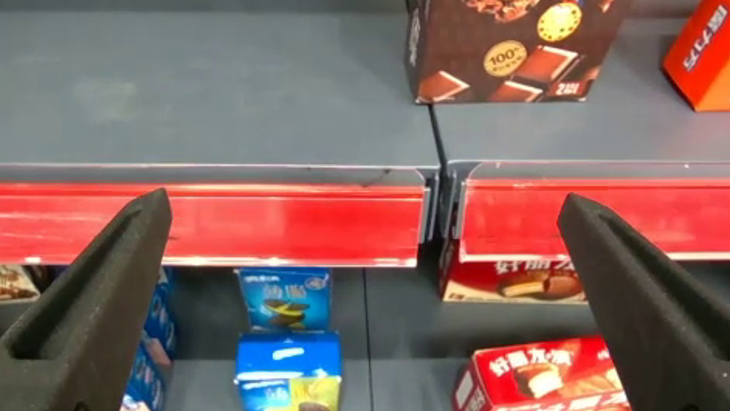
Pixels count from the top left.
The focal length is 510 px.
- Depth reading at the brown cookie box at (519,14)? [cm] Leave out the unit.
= 22.8
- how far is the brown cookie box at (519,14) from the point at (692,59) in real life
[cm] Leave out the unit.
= 10.2
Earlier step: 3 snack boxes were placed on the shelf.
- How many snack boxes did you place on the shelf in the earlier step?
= 3 snack boxes
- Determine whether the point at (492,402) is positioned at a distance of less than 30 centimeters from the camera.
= no
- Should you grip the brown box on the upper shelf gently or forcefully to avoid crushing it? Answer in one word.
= Gently
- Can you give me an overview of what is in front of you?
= You are facing store-style shelves with grey surfaces and red strips along the front edges. A brown box and part of an orange-red box sit on the upper shelf, while blue and red snack packages are on the lower level. Two dark gripper fingers reach in from the left and right sides.
